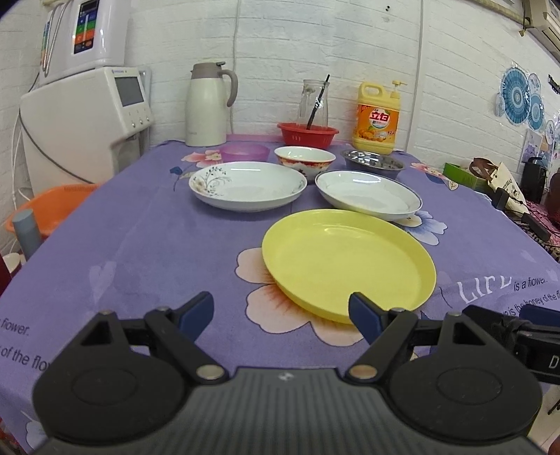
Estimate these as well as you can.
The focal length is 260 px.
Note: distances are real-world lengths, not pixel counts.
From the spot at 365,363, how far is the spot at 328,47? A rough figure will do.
923 millimetres

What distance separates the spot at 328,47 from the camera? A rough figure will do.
704 millimetres

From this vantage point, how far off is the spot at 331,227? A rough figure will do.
322 millimetres

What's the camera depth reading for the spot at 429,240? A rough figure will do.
326 millimetres

